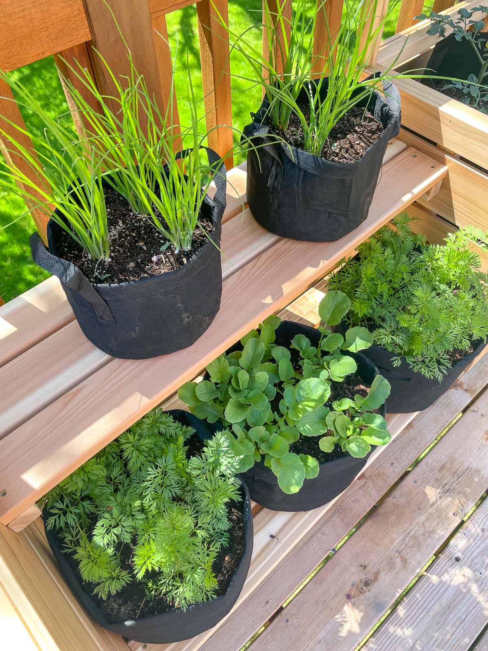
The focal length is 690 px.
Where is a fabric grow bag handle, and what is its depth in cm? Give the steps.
Location: (69, 276)
Endpoints: (29, 239), (114, 320)
Size in pixels = sqrt((114 - 29)**2 + (320 - 239)**2) = 117 px
Real size ~ 14.0 cm
Distance from the camera = focal length * real size / size in pixels = 690 * 14.0 / 117 = 82.6 cm
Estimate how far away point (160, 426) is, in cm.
105.9
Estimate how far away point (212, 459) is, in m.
0.996
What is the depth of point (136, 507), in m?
0.992
